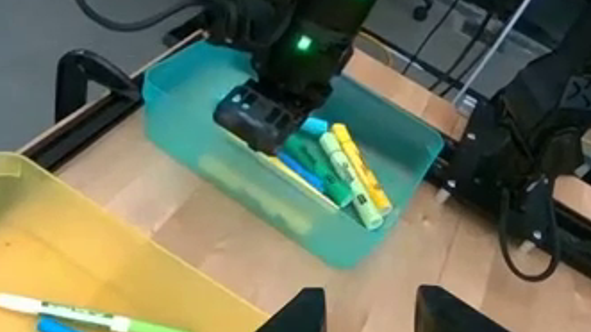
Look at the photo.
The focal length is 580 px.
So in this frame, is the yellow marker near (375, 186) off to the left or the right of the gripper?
right

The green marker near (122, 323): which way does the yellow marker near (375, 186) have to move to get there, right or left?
left

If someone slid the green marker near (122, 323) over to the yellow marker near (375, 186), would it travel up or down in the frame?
up

